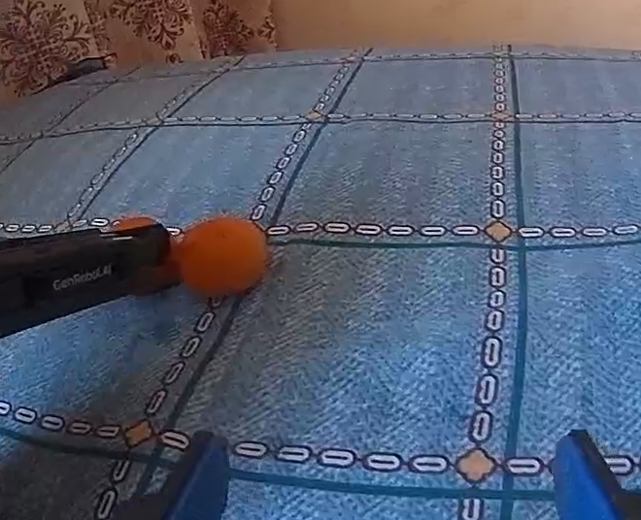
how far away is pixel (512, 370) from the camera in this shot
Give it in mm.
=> 210 millimeters.
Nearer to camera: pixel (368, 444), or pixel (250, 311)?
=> Pixel (368, 444).
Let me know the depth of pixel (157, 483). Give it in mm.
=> 196 millimeters.
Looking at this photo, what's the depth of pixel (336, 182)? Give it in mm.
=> 327 millimeters.
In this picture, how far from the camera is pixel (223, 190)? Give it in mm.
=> 343 millimeters.
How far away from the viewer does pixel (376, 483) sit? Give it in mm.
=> 186 millimeters.
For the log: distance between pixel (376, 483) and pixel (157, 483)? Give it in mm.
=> 77 millimeters.
